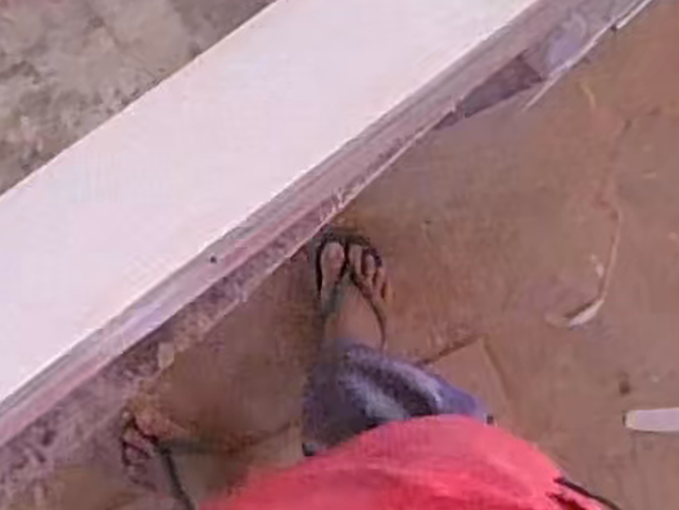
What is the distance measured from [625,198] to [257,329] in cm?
60.1

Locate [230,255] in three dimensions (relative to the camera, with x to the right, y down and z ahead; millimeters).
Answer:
(-46, 0, 398)

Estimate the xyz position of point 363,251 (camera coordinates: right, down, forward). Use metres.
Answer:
(0.034, -0.007, 1.387)

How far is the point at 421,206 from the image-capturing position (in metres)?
1.42

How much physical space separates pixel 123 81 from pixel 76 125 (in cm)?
3.8

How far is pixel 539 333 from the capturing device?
4.844ft

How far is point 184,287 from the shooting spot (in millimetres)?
397

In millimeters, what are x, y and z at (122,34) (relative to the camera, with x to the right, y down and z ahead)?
(-130, -132, 549)

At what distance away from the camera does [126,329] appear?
394mm

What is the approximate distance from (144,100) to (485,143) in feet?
3.18

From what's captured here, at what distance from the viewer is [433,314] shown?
141.6 centimetres

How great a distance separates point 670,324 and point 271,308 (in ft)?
2.01

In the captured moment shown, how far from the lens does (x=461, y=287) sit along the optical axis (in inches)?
56.71

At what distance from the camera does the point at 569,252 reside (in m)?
1.48

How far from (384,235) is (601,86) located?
418mm

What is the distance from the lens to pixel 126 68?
0.55 metres

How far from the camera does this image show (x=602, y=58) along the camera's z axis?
1475 millimetres
